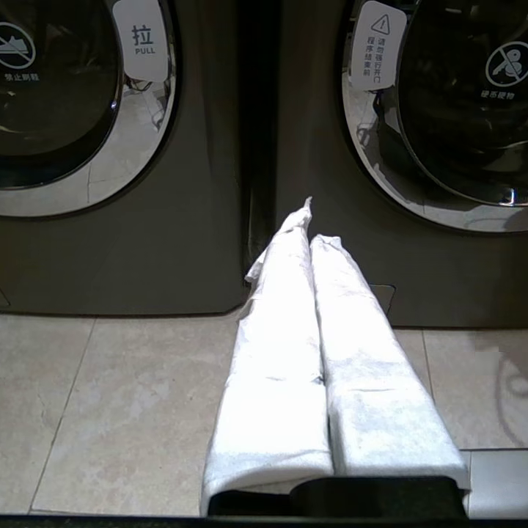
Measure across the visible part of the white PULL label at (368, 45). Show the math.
Real size ≈ 5.4 cm
Endpoints: (352, 42), (398, 51)
Apparent size = √((398 − 352)² + (51 − 42)²) = 47 px
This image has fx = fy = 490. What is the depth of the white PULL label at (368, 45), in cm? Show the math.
Distance = focal length × real size ÷ apparent size = 490 × 5.4 ÷ 47 = 56.3 cm
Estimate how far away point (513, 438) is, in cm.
85.3
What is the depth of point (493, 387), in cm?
91.8
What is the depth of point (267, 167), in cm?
76.3
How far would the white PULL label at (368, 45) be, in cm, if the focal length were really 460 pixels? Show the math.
Distance = focal length × real size ÷ apparent size = 460 × 5.4 ÷ 47 = 52.9 cm
